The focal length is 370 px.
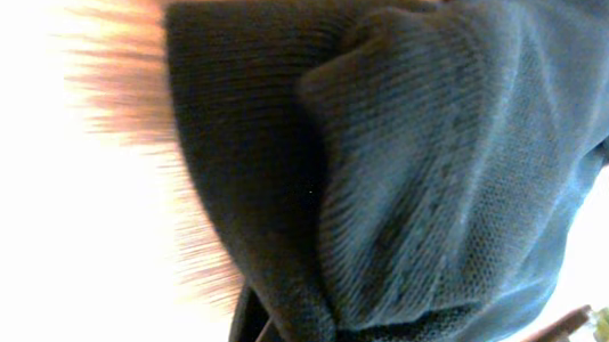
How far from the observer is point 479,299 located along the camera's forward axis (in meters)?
0.09

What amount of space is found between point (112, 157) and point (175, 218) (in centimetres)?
2.8

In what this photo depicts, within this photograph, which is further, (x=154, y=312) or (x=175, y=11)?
(x=154, y=312)

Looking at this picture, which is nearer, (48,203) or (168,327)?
(48,203)

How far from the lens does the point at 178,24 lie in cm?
8.8

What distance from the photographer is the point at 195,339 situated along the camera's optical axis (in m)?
0.15

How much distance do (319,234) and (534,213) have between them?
0.216 ft

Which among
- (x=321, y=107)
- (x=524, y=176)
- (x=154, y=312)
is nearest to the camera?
(x=321, y=107)

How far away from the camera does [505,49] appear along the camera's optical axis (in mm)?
91

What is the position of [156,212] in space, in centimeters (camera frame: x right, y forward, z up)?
(-4.4, 11.2, -1.2)

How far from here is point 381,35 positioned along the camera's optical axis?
3.26 inches

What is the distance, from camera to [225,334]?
156 mm

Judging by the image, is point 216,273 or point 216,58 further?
point 216,273

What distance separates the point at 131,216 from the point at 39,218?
2.2 cm

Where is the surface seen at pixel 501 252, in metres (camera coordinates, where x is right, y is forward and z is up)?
(0.051, 0.094, -0.021)

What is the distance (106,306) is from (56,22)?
0.280 ft

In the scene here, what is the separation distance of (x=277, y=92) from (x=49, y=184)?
0.06 meters

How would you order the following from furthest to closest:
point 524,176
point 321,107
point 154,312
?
point 154,312 > point 524,176 > point 321,107

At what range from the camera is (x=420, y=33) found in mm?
83

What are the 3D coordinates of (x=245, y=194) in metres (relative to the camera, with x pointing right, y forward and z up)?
(-0.013, 0.086, -0.005)

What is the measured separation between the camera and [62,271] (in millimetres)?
107

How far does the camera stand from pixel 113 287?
11.8 centimetres
